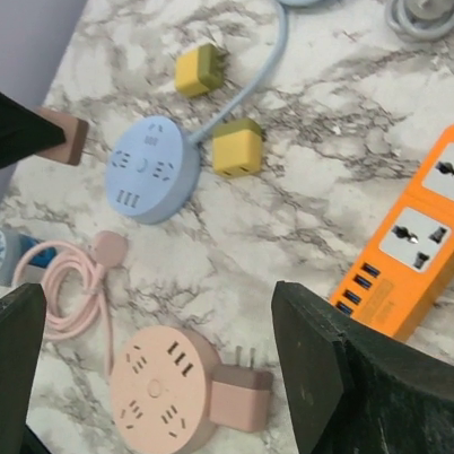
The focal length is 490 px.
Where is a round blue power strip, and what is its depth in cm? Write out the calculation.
Pixel: (153, 169)
Edges: (129, 216), (175, 124)
Size in pixels = sqrt((175 - 129)**2 + (216 - 124)**2) = 103 px
Real size ~ 10.2 cm
Distance = focal length * real size / size in pixels = 490 * 10.2 / 103 = 48.5 cm
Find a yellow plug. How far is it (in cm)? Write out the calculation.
Pixel: (236, 145)
Edges: (237, 120), (237, 176)
Size in pixels = 176 - 120 = 56 px
Real size ~ 5.0 cm
Distance = focal length * real size / size in pixels = 490 * 5.0 / 56 = 43.8 cm
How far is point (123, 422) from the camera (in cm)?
42.6
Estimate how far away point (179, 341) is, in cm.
41.2
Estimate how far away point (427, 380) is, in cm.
7.4
